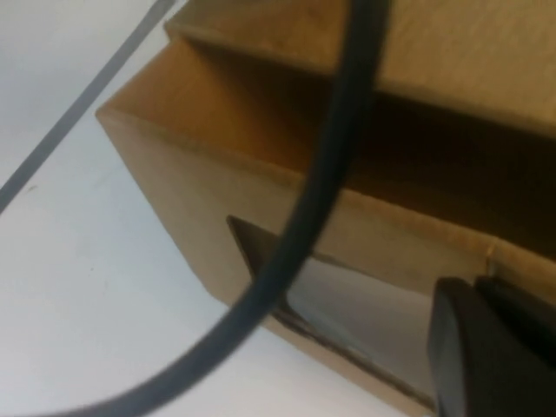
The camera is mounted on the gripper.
By my estimate, the spot at column 79, row 380 is 16.6 inches from the camera.
By my estimate, the spot at column 232, row 394 is 15.2 inches from the camera.
By my estimate, the spot at column 95, row 243 is 19.8 inches from the camera.
